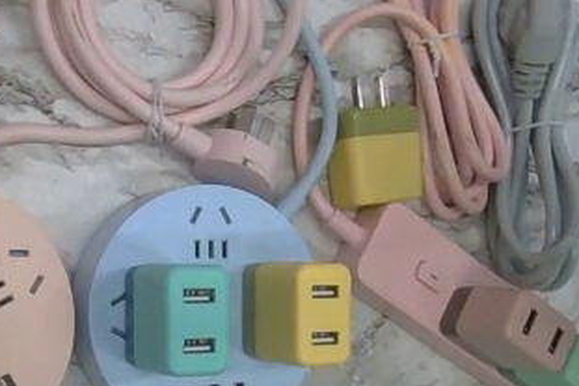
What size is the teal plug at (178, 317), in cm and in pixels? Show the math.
Real size ≈ 3.9 cm
Opposite edges: (178, 263), (178, 375)
Apparent size = 375 − 263 = 112 px
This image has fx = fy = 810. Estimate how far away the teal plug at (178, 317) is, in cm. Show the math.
Distance from the camera = focal length × real size / apparent size = 810 × 3.9 / 112 = 28.2 cm
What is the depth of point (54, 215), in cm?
34.1
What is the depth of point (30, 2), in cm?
31.9
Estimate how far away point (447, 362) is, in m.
0.431
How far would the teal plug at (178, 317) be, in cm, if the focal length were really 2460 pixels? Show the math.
Distance from the camera = focal length × real size / apparent size = 2460 × 3.9 / 112 = 85.7 cm
